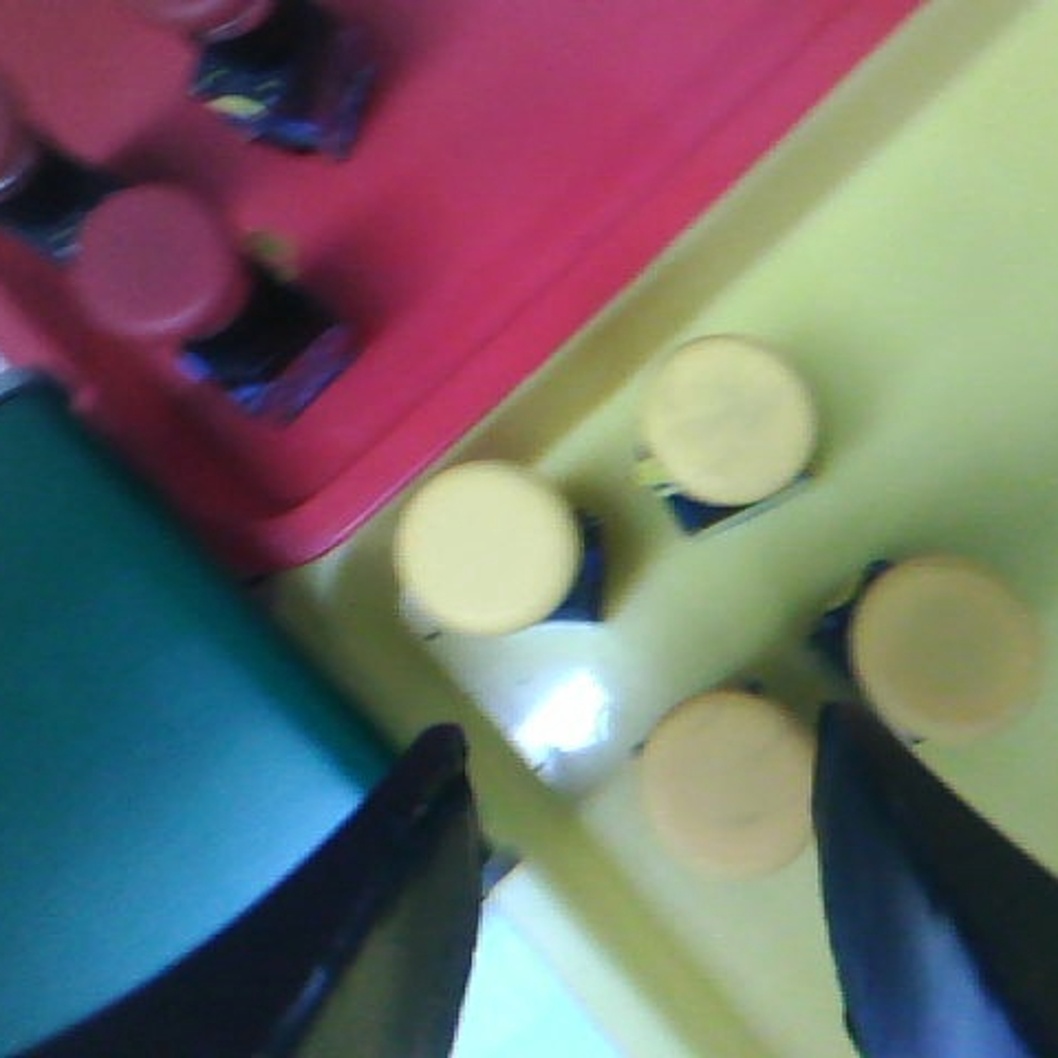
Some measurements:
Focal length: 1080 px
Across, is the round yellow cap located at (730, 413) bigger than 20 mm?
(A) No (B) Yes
(B)
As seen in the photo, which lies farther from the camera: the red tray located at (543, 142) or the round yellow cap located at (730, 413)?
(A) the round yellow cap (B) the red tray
(B)
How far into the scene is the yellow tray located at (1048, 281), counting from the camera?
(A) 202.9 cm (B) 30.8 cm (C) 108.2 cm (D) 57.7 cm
(B)
